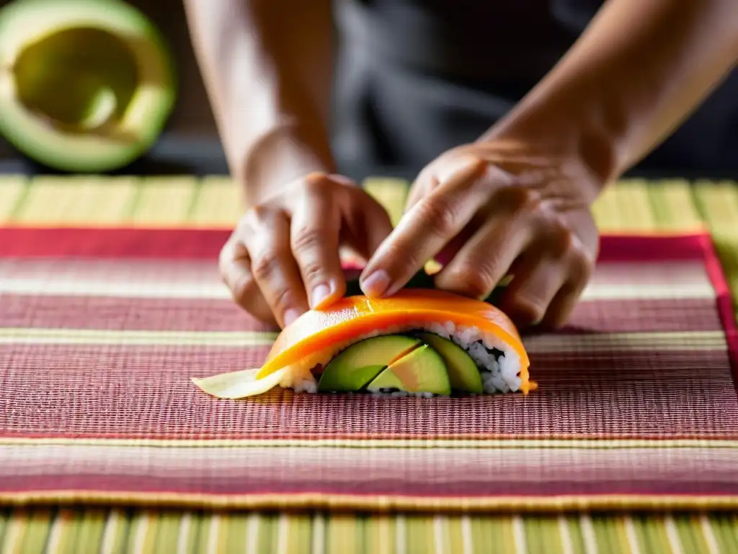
Which is of larger size, the green avocado slice near <364, 363> or the sushi roll near <390, 350>?
sushi roll
Could you tell me how far apart the green avocado slice near <364, 363> and the salmon slice near <364, 324> really are in millimeters? No need to be exact.
19
I need the length of the salmon slice near <364, 324>. Use millimeters. No need to be exact.
131
